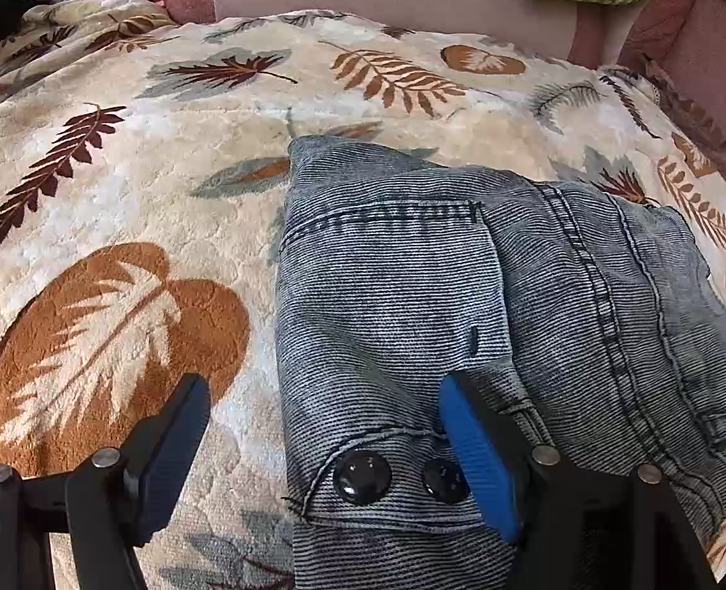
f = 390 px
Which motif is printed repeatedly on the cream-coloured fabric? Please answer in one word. Leaves
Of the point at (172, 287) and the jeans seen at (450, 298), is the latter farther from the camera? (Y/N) N
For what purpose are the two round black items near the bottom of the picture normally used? Fastening clothing
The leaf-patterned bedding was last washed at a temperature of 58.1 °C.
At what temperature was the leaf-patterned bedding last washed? The leaf-patterned bedding was last washed at 58.1 °C.
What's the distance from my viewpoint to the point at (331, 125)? The camera is separated from the point at (331, 125) by 269 millimeters.
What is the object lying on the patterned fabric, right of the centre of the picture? A folded denim garment
